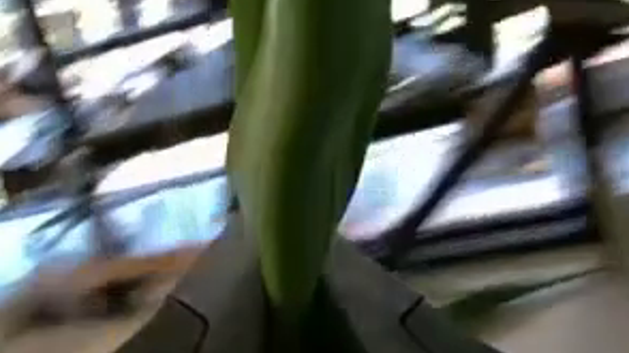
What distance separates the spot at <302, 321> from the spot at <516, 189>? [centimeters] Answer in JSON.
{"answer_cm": 84.0}

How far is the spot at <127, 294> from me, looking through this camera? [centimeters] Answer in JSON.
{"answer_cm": 93.6}

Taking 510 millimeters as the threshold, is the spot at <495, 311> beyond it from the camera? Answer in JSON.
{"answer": true}

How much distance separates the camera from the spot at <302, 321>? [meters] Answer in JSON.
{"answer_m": 0.084}

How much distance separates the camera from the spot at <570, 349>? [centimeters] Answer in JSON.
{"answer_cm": 66.2}

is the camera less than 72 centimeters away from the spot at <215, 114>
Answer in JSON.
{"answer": false}

